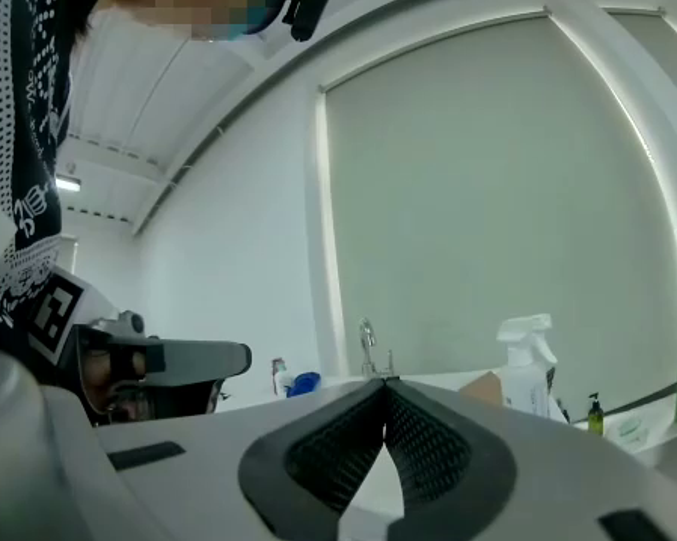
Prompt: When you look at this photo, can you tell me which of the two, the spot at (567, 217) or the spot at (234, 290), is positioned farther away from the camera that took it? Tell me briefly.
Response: Farther: the spot at (234, 290)

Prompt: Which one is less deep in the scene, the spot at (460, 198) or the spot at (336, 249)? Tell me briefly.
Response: the spot at (460, 198)

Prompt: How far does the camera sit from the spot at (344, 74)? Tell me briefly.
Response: Roughly 1280 mm from the viewpoint.

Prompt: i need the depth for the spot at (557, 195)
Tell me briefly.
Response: 606 mm or so.

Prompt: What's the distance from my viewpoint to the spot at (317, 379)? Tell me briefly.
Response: Looks like 870 mm.

